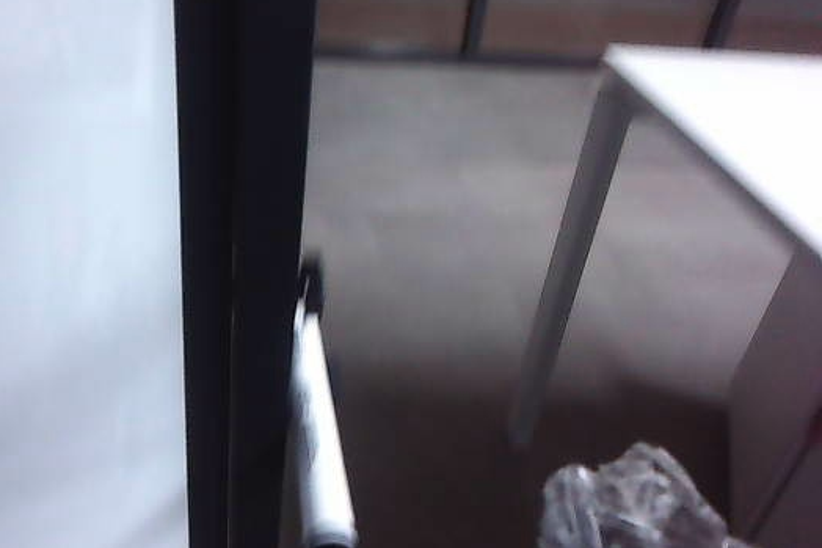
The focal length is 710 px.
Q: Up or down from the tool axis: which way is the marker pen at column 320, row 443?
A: down
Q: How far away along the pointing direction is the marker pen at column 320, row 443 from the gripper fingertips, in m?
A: 0.108 m
